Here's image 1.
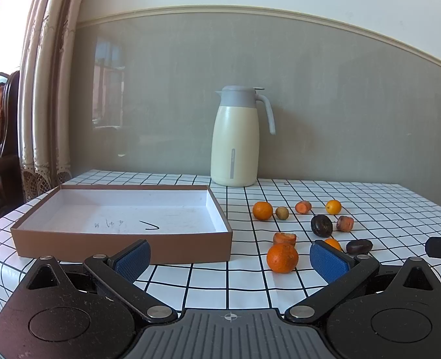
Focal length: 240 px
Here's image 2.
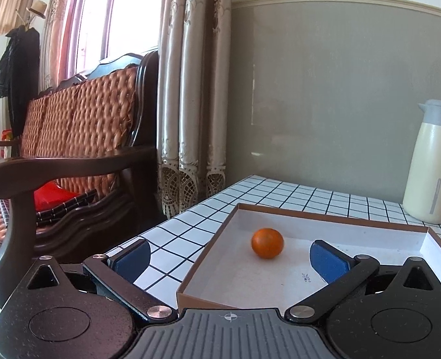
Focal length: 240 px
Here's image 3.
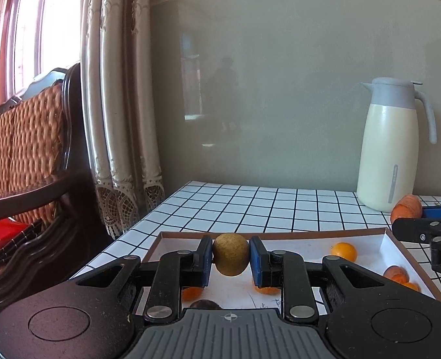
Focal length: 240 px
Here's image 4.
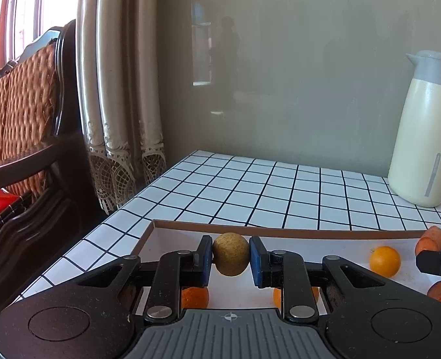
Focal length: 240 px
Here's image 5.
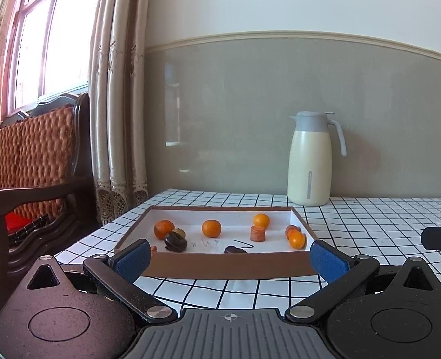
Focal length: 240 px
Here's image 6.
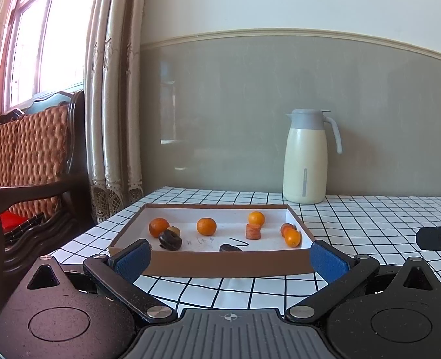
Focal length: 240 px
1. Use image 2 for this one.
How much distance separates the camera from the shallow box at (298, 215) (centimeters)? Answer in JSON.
{"estimate_cm": 34.7}
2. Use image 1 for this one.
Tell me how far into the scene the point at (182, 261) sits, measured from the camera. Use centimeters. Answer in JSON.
{"estimate_cm": 30.9}
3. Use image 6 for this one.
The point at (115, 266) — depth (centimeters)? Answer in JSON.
{"estimate_cm": 9.5}
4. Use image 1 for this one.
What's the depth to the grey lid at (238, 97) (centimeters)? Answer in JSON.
{"estimate_cm": 60.9}
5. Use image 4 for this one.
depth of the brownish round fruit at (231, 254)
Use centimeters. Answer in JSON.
{"estimate_cm": 13.0}
